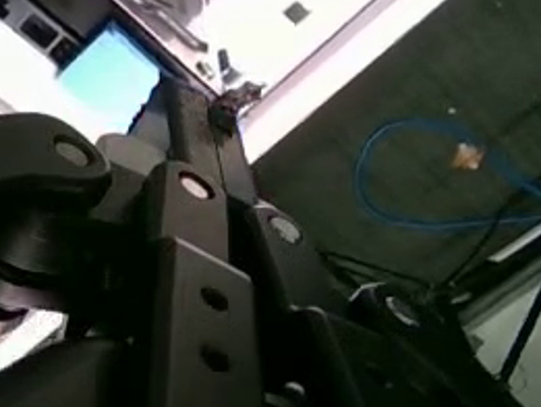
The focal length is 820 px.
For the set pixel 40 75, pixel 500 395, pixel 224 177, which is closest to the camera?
pixel 500 395

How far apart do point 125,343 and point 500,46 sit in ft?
4.165

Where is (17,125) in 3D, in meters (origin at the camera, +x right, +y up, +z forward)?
(-0.035, 0.011, 0.110)

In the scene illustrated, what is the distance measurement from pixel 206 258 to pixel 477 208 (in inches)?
54.51

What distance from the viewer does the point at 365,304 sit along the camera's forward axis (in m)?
0.123

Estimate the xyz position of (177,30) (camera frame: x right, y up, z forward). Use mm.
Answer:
(-23, 42, 199)

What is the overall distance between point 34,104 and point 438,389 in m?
0.286

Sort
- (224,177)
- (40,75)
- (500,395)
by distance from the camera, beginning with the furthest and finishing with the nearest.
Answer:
(40,75), (224,177), (500,395)

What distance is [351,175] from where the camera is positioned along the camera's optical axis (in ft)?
4.521

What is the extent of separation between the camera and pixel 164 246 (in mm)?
99

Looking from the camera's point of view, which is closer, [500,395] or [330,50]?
[500,395]

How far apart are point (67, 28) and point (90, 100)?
1.8cm

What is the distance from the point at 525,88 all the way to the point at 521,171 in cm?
15.0

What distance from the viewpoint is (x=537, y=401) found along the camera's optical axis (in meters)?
1.527

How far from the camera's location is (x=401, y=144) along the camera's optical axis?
1.357 metres

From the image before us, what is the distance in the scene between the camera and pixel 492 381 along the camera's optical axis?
120 mm

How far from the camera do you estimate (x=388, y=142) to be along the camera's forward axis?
4.435ft

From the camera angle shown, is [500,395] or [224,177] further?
[224,177]

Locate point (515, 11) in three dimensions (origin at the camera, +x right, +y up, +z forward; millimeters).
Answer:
(347, 279, 1256)

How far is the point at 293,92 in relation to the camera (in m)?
0.372

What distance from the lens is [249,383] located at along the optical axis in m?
0.085

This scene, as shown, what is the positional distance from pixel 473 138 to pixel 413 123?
102 mm

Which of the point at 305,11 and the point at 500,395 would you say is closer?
the point at 500,395
